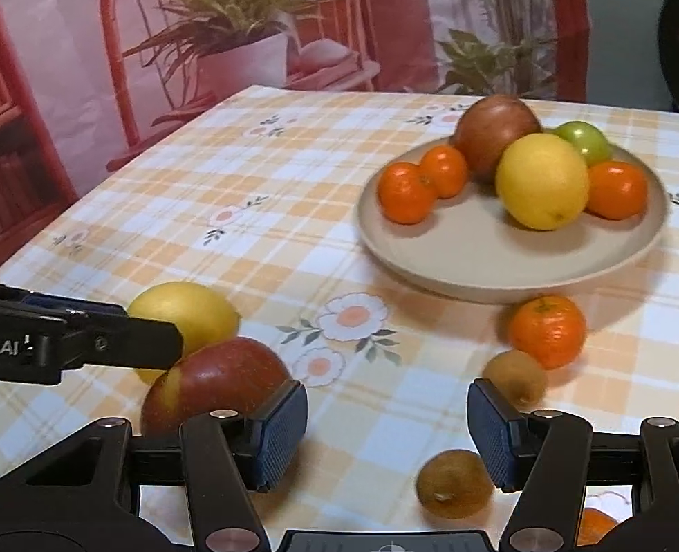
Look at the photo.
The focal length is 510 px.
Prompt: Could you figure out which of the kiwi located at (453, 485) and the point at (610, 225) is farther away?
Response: point at (610, 225)

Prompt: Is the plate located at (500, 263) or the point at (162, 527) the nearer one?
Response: point at (162, 527)

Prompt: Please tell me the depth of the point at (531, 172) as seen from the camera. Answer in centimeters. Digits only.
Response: 27.0

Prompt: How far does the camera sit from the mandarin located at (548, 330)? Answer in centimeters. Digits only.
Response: 21.0

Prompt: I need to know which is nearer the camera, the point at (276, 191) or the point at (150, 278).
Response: point at (150, 278)

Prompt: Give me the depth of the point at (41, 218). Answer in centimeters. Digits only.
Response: 70.5

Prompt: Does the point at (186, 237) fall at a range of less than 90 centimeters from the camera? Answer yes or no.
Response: Yes

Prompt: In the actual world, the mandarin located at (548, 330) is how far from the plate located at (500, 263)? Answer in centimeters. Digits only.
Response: 7.9

